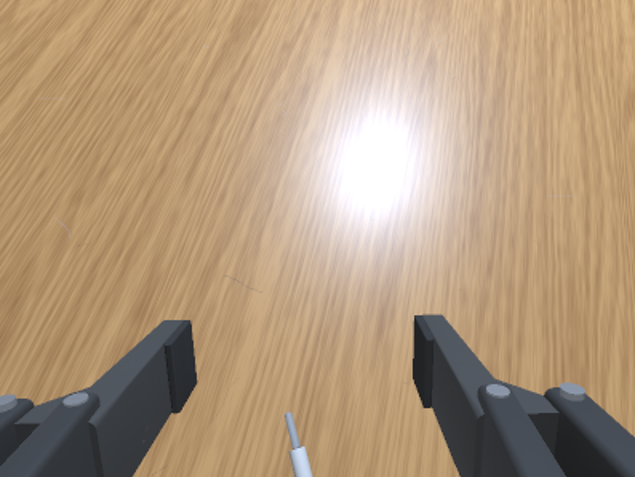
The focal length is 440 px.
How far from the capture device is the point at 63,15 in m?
0.388

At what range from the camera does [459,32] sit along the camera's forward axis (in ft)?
1.229

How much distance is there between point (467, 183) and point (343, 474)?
0.198m

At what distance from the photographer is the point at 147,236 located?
282 millimetres

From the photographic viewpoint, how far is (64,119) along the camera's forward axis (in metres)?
0.331

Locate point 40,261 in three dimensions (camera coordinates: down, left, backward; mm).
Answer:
(15, 169, -274)

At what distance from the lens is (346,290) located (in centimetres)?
26.2

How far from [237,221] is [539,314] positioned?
0.193 m

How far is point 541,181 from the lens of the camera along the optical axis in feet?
0.983

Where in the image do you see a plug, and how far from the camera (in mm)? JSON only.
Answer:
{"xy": [299, 460], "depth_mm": 211}

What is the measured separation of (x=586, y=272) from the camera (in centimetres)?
26.6

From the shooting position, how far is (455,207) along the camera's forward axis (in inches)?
11.43

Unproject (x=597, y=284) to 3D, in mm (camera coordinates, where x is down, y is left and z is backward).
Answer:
(28, -170, -262)
